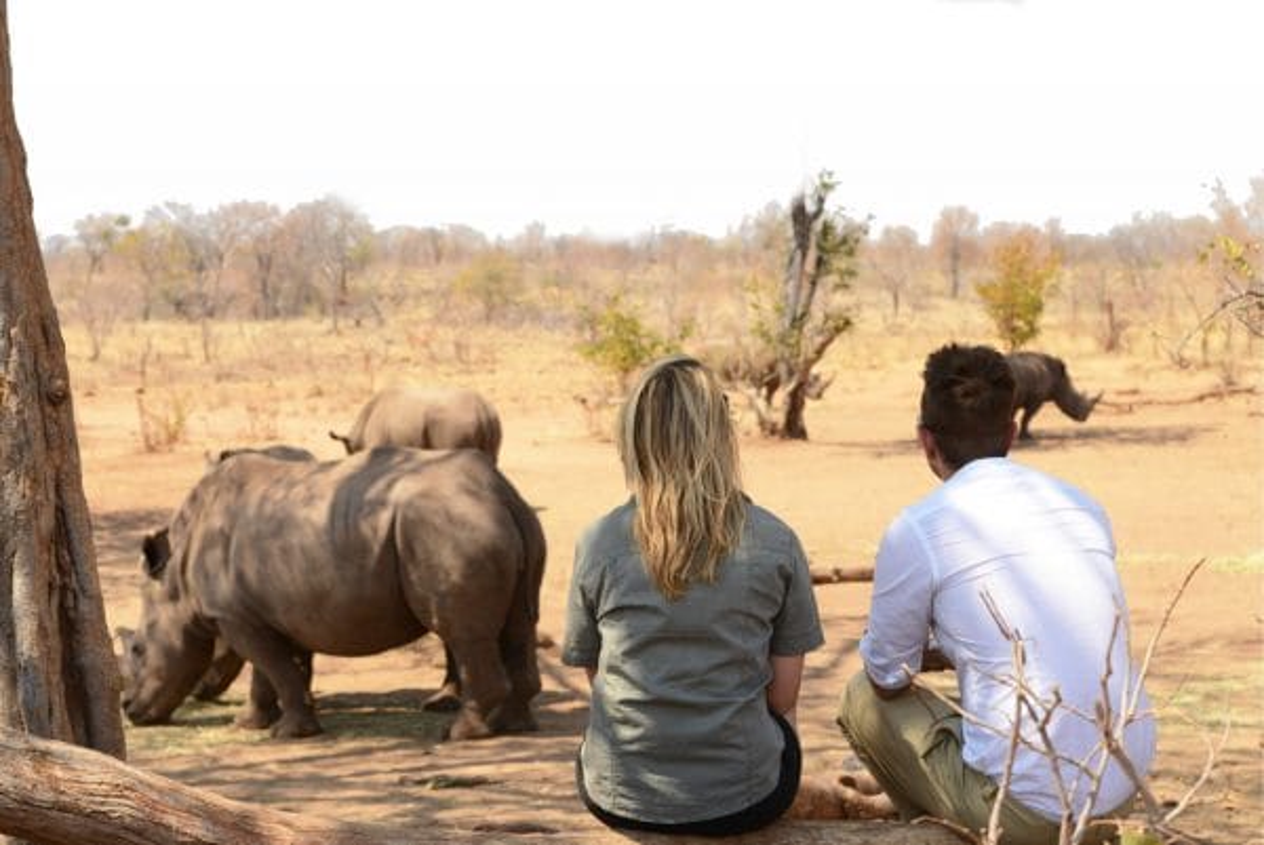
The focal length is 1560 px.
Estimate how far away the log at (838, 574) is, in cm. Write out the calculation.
Edges: (810, 577), (873, 573)
Actual span ≈ 33.8 cm
Span in pixels = √((873 − 810)² + (577 − 573)²) = 63 px
Depth = focal length × actual span / span in pixels = 1560 × 33.8 / 63 = 837.0 cm
